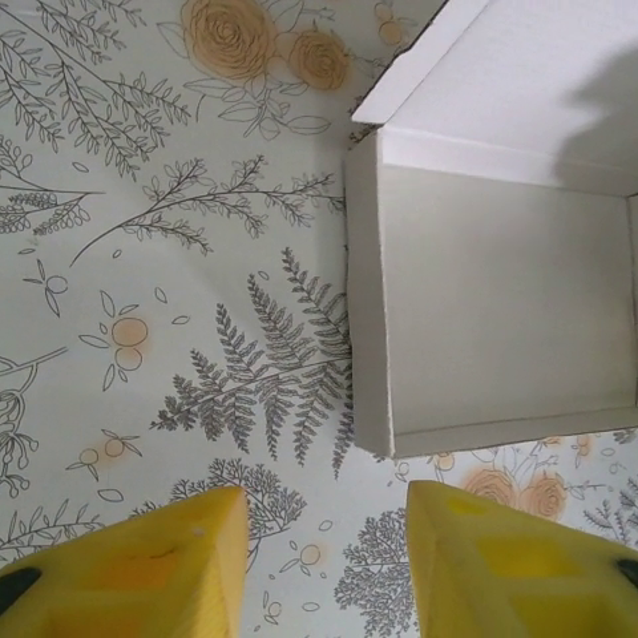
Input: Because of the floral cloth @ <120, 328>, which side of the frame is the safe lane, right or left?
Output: right
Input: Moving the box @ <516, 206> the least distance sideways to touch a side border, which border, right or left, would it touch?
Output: right
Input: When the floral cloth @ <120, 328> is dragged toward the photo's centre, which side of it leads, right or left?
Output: right
